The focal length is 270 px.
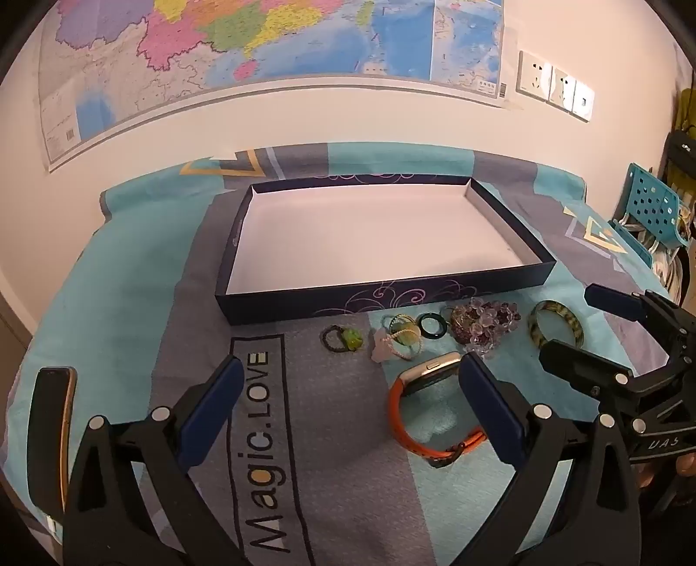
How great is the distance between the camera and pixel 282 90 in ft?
1.008

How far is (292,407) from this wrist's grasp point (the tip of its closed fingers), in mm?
56

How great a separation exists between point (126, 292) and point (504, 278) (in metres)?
0.359

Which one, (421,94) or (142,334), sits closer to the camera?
(142,334)

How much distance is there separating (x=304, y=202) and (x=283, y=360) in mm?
205

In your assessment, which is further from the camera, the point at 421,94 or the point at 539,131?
the point at 539,131

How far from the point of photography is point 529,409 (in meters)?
0.067

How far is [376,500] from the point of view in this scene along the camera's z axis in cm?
10.6

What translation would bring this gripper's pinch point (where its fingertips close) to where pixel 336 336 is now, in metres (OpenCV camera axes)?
(-0.010, 0.004, 0.054)

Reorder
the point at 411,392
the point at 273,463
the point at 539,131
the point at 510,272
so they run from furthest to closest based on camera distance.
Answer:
the point at 539,131 > the point at 510,272 > the point at 411,392 > the point at 273,463

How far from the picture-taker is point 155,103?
0.265 metres

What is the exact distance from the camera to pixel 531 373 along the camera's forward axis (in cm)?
15.7

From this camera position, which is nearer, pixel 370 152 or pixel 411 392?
pixel 411 392

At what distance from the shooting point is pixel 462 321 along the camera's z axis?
183 millimetres

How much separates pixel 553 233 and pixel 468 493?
0.343 metres

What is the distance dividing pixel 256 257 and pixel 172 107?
314mm

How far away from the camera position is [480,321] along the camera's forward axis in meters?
0.173

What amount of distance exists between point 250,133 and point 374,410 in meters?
0.398

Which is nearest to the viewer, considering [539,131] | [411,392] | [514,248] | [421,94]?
[411,392]

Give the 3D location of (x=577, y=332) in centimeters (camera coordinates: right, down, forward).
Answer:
(21.0, 4.8, 17.7)

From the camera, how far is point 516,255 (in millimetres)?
254

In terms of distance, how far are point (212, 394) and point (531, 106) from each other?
603mm

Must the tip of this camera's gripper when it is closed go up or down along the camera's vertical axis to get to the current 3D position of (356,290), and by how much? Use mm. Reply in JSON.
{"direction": "up", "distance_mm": 28}

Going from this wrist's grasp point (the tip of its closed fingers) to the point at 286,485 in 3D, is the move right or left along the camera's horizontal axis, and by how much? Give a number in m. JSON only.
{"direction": "left", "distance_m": 0.034}

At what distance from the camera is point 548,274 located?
21.1 cm

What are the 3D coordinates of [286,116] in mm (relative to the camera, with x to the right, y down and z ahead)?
(-96, -246, 337)

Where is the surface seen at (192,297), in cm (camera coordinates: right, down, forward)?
(-13.6, 1.4, 20.3)
